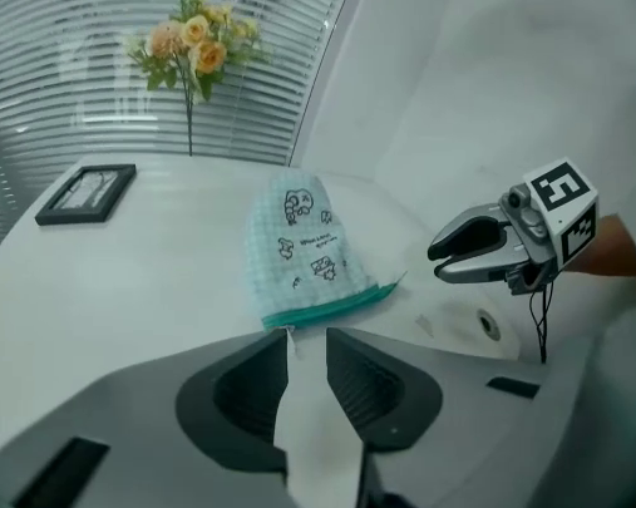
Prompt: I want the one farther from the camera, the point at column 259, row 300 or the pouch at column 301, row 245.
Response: the pouch at column 301, row 245

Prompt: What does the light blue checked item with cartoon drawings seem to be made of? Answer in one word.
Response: Fabric

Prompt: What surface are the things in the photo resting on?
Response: A white tabletop

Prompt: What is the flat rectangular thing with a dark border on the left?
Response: It is a picture frame.

